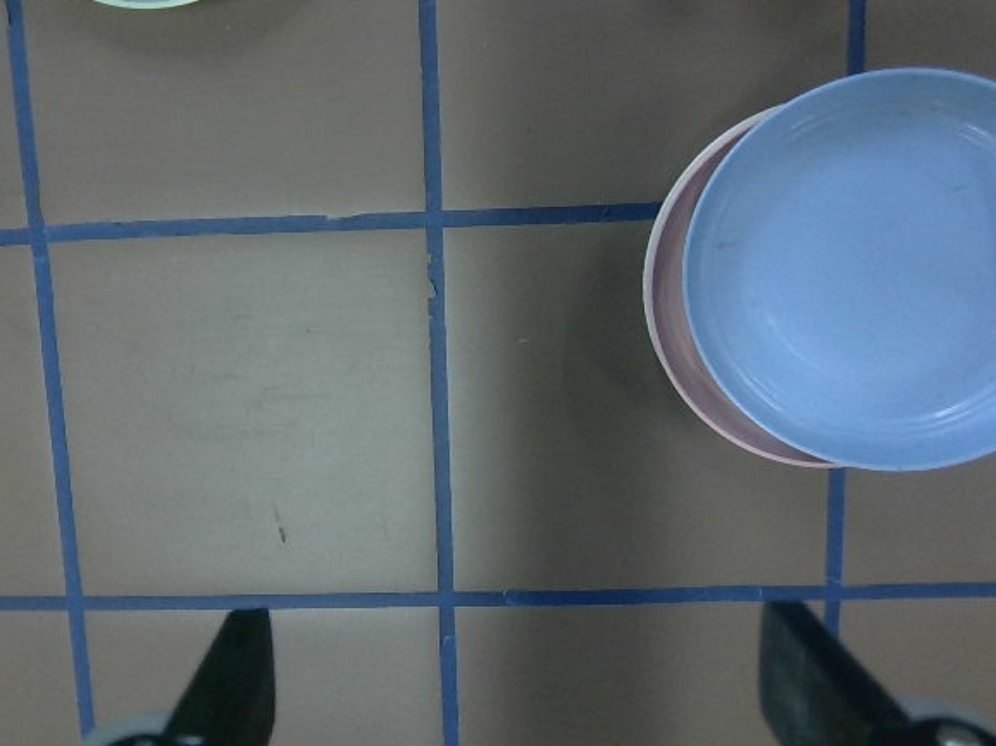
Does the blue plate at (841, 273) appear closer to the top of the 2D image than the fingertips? yes
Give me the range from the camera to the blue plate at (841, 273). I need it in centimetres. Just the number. 42.8
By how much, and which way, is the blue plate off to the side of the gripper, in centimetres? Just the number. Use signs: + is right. 19.6
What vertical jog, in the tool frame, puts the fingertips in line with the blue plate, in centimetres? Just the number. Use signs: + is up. 6.0
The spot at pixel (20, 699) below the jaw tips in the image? yes
